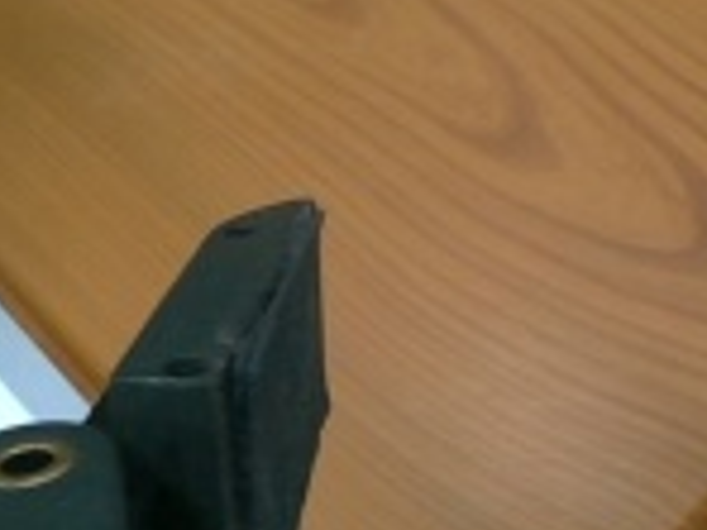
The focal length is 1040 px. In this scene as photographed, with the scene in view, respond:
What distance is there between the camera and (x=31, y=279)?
0.780 ft

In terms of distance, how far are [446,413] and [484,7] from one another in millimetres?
132

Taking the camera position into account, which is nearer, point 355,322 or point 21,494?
point 21,494

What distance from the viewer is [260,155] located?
0.26 metres

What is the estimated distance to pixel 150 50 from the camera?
28.6 cm

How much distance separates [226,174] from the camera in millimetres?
255

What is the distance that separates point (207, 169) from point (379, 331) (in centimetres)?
6.5

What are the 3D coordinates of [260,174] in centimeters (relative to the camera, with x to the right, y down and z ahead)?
(-2.2, -2.2, 25.4)

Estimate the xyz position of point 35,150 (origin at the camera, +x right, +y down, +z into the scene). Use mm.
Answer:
(-77, -28, 263)

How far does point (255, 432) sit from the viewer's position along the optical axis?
78 millimetres

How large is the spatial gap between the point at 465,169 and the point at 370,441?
7.7cm

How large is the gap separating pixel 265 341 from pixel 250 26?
0.22m

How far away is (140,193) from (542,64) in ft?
0.36

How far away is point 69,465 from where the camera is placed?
7.1cm

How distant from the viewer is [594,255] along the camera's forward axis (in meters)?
0.23

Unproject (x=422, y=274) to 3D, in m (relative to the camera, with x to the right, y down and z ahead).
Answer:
(0.016, 0.002, 0.232)

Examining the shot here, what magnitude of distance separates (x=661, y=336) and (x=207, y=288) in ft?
0.50

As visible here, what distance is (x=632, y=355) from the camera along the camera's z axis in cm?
21.5

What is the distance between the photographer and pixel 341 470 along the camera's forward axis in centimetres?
20.3
